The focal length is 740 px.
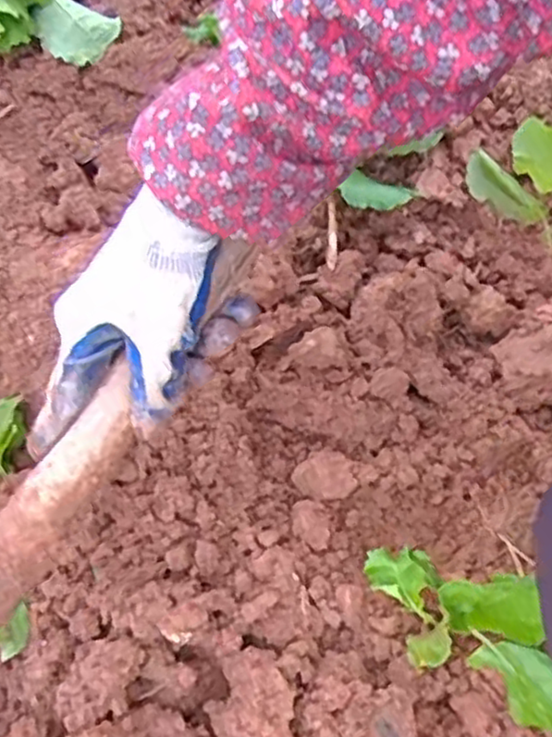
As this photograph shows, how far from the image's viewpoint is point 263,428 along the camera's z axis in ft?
1.854

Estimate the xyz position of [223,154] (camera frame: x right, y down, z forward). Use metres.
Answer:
(-0.024, -0.096, 0.328)

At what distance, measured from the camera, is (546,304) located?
2.016 ft

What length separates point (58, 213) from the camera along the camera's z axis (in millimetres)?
668

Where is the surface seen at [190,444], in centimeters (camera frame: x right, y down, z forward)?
(-6.0, 5.3, 52.1)

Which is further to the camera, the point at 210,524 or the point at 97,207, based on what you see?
the point at 97,207

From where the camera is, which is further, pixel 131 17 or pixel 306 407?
pixel 131 17

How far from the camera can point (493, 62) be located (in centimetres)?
31.4

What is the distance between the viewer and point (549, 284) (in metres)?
0.625

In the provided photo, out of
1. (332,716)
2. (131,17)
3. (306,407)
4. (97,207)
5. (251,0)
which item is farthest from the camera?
(131,17)

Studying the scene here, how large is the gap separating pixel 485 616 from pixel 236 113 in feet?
0.980

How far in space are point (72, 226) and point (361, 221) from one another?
0.873 ft

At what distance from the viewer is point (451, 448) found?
1.815 feet

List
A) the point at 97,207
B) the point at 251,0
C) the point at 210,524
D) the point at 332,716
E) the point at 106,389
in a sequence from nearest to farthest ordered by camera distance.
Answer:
1. the point at 251,0
2. the point at 106,389
3. the point at 332,716
4. the point at 210,524
5. the point at 97,207

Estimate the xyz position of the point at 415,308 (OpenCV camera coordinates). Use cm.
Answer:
(10.9, -4.7, 57.2)

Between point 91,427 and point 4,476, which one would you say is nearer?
point 91,427

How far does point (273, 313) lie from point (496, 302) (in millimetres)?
189

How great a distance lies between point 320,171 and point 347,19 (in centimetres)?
7.1

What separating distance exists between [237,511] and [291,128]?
285 mm

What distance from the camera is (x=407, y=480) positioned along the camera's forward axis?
0.551 meters

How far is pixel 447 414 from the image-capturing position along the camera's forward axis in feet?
1.844

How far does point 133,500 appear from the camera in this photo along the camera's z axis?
522 millimetres

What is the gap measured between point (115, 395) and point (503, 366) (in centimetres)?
31.7
